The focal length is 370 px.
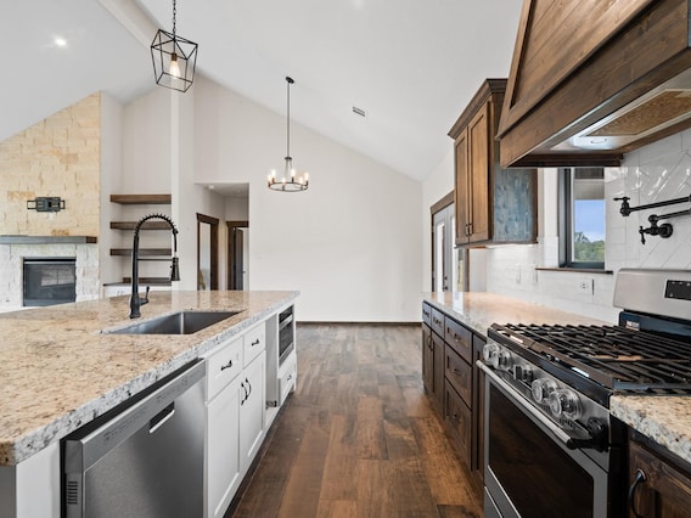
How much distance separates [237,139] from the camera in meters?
6.86

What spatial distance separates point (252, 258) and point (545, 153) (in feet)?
19.4

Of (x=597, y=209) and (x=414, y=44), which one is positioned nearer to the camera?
(x=597, y=209)

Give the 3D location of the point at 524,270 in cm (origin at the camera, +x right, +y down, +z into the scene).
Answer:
(132, 8, 272)

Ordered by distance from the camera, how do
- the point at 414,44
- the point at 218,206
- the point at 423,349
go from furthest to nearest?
the point at 218,206 → the point at 423,349 → the point at 414,44

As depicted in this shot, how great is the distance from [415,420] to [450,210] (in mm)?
3087

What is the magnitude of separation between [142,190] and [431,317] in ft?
18.8

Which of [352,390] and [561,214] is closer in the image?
[561,214]

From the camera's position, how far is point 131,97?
21.2 feet

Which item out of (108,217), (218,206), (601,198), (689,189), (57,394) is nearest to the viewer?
(57,394)

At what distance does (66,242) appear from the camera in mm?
5564

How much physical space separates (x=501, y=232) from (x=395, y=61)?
173cm

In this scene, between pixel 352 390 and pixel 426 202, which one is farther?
pixel 426 202

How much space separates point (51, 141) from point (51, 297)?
242 cm

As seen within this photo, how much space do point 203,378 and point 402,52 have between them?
109 inches

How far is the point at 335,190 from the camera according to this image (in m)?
6.85

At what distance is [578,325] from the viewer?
5.59ft

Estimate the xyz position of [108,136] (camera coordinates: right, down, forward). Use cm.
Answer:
(-387, -200, 612)

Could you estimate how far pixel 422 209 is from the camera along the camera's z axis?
267 inches

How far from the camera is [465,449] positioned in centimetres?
210

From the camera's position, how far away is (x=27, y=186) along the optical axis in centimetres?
584

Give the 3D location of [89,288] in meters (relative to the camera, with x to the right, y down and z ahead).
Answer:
(-3.92, 0.46, 5.73)

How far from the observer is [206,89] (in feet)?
22.5
